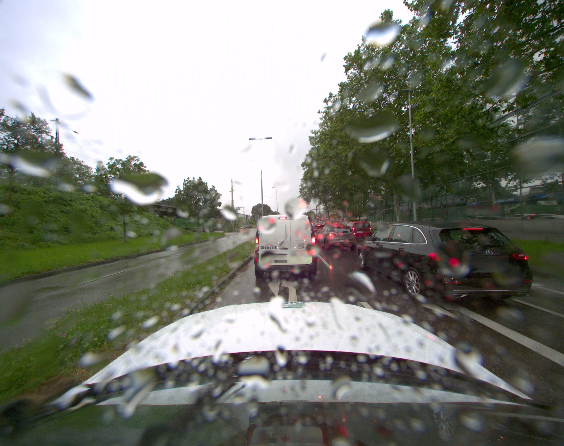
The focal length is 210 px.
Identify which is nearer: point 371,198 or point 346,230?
point 346,230

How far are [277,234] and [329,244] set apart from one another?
626 centimetres

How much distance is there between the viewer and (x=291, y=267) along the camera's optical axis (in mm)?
5494

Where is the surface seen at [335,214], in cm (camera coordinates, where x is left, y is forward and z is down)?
(-1013, 4347, -153)

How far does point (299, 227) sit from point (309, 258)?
841mm

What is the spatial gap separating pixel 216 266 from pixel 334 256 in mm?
6828

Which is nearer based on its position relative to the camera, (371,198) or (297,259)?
(297,259)

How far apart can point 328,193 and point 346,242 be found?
2776 cm

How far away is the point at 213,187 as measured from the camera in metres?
32.1

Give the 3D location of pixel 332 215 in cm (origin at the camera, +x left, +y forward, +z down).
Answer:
(-955, 4353, -124)

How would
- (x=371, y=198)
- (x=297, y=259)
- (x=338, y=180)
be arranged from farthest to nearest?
(x=371, y=198) > (x=338, y=180) > (x=297, y=259)

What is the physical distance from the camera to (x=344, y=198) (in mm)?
29108

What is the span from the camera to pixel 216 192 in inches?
1274

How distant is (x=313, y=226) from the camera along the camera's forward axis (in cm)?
567

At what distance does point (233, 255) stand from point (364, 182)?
18.7m

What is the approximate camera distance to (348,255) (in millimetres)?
11316

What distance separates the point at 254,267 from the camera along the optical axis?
556cm

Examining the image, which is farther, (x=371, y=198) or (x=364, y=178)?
(x=371, y=198)

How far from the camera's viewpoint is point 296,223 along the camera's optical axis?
565 cm

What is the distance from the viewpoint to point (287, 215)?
5688mm

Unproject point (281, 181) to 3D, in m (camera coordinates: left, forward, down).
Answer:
(0.13, 5.71, -1.06)

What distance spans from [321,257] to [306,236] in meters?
0.68

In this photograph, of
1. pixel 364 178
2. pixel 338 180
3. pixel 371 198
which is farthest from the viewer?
pixel 371 198
